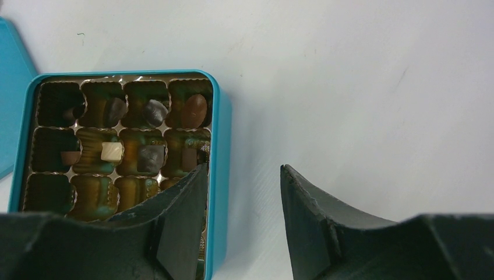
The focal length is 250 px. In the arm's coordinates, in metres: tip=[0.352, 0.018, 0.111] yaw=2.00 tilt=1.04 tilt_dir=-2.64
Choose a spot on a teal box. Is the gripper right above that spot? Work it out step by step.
Teal box: pixel (35, 123)
Going straight down, the gripper lands at: (255, 172)
Error right in the picture ≈ -0.201 m
Error up in the picture ≈ 0.044 m
Picture right, in the arm's axes = (cos(yaw), sin(yaw)) = (cos(2.00), sin(2.00)) = (-0.416, 0.909)
Picture up, in the arm's axes = (-sin(yaw), cos(yaw)) = (-0.909, -0.416)
Move = error right × picture right + error up × picture up = -0.201 × (-0.416, 0.909) + 0.044 × (-0.909, -0.416) = (0.044, -0.201) m
Target = tip + move = (0.352, 0.018) + (0.044, -0.201) = (0.396, -0.183) m
Length of the move = √(0.044² + (-0.201)²) = 0.206 m
Lined up (within 0.02 m)? 0.206 ≥ 0.02, so no
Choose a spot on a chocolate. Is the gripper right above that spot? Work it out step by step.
Chocolate: pixel (194, 110)
Going straight down, the gripper lands at: (255, 172)
Error right in the picture ≈ -0.053 m
Error up in the picture ≈ 0.056 m
Picture right, in the arm's axes = (cos(yaw), sin(yaw)) = (cos(2.00), sin(2.00)) = (-0.416, 0.909)
Picture up, in the arm's axes = (-sin(yaw), cos(yaw)) = (-0.909, -0.416)
Move = error right × picture right + error up × picture up = -0.053 × (-0.416, 0.909) + 0.056 × (-0.909, -0.416) = (-0.029, -0.071) m
Target = tip + move = (0.352, 0.018) + (-0.029, -0.071) = (0.323, -0.053) m
Length of the move = √((-0.029)² + (-0.071)²) = 0.077 m
Lined up (within 0.02 m)? 0.077 ≥ 0.02, so no
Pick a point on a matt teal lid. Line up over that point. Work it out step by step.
Matt teal lid: pixel (17, 71)
Going straight down, the gripper lands at: (255, 172)
Error right in the picture ≈ -0.287 m
Error up in the picture ≈ 0.120 m
Picture right, in the arm's axes = (cos(yaw), sin(yaw)) = (cos(2.00), sin(2.00)) = (-0.416, 0.909)
Picture up, in the arm's axes = (-sin(yaw), cos(yaw)) = (-0.909, -0.416)
Move = error right × picture right + error up × picture up = -0.287 × (-0.416, 0.909) + 0.120 × (-0.909, -0.416) = (0.010, -0.311) m
Target = tip + move = (0.352, 0.018) + (0.010, -0.311) = (0.362, -0.293) m
Length of the move = √(0.010² + (-0.311)²) = 0.311 m
Already lined up (within 0.02 m)? 0.311 ≥ 0.02, so no
